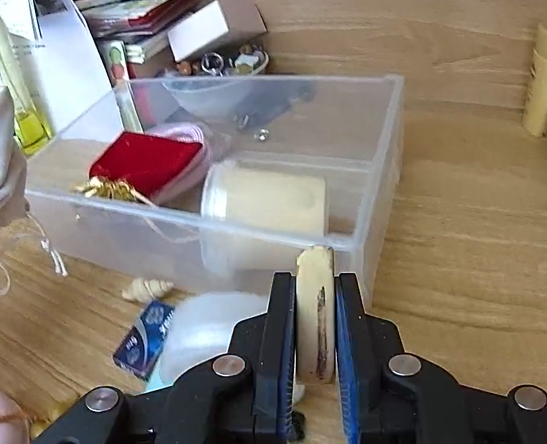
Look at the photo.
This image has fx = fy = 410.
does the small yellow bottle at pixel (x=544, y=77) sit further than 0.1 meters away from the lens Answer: Yes.
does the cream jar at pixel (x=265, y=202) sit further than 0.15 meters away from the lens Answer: Yes.
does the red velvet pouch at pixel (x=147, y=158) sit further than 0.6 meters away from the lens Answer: No.
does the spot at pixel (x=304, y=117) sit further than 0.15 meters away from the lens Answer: Yes.
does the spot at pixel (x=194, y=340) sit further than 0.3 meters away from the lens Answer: No.
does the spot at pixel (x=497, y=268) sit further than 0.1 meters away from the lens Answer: Yes.
